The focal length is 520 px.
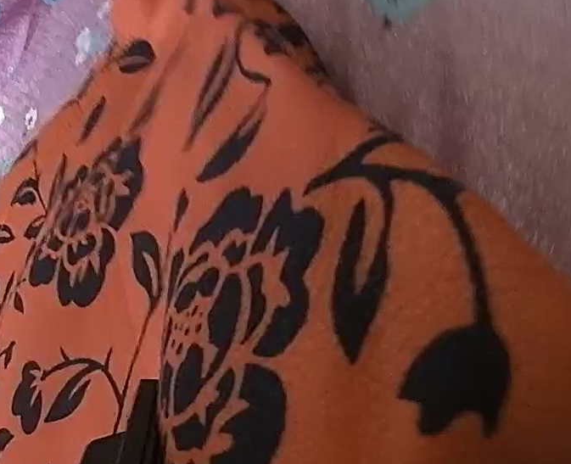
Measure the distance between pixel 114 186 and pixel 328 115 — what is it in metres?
0.103

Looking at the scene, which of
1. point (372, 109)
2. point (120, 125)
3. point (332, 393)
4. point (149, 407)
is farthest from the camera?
point (120, 125)

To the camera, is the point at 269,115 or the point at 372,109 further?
the point at 372,109

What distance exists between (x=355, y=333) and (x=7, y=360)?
186mm

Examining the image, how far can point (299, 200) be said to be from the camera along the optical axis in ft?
0.304

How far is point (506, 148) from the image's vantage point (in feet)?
0.343

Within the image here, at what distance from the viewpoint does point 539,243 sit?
9.3 cm

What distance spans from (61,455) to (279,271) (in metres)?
0.112

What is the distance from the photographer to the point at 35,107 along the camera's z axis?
0.364 metres

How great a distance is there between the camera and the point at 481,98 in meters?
0.113

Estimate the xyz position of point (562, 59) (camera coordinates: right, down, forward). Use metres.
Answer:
(0.062, -0.038, 0.100)

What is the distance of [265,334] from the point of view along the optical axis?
8.4 centimetres

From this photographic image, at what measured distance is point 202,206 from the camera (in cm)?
11.9

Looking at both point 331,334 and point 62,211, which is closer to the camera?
point 331,334

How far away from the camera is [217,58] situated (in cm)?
14.1

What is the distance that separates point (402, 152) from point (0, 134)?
40.0 cm

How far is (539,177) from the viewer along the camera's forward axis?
97 mm

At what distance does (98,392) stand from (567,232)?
13.2 centimetres

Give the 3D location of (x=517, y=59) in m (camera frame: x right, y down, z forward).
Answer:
(0.055, -0.040, 0.108)

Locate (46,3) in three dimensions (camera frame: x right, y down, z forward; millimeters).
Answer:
(-209, -212, 406)

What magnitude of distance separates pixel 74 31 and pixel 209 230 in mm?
319

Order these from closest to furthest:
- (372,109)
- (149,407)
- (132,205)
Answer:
(149,407), (372,109), (132,205)

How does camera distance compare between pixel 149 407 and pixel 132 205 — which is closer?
pixel 149 407
